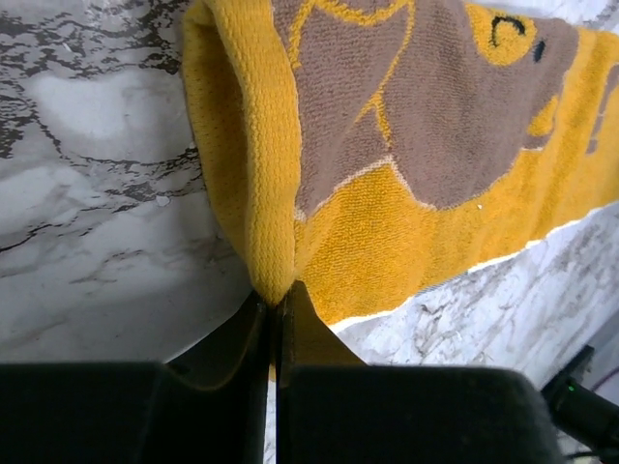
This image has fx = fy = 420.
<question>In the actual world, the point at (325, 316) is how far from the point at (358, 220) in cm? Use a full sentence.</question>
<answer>The distance separating the point at (325, 316) and the point at (358, 220) is roughly 4.2cm.</answer>
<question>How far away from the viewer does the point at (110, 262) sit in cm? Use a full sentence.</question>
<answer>The point at (110, 262) is at a depth of 11.1cm.</answer>
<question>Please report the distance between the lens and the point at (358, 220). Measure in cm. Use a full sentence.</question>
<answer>The camera is separated from the point at (358, 220) by 15.8cm.</answer>
